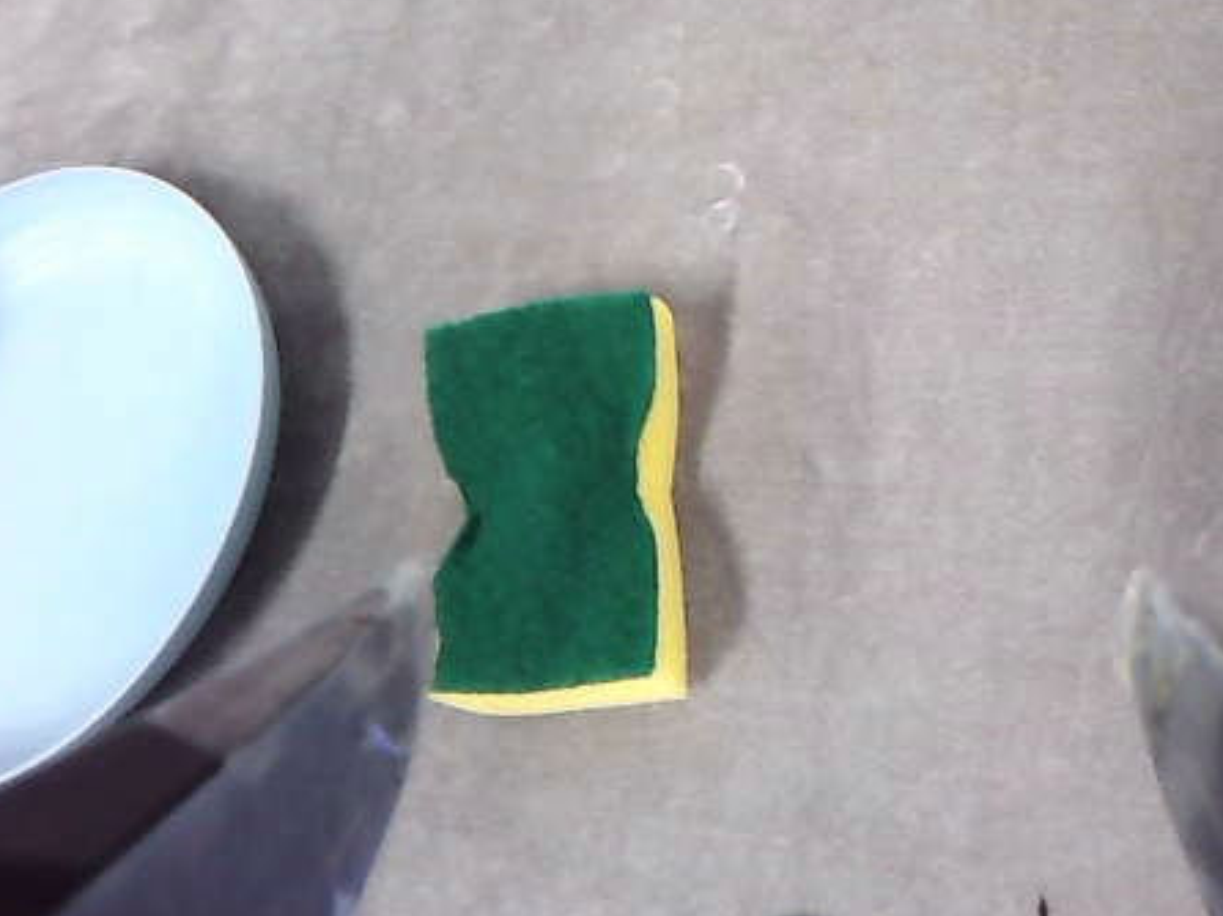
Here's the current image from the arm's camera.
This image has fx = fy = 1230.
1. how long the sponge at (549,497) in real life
About 10.3 cm
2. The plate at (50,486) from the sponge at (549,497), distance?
About 19.6 cm
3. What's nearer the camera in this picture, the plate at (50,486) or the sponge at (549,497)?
The sponge
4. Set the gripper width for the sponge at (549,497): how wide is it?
About 5.4 cm
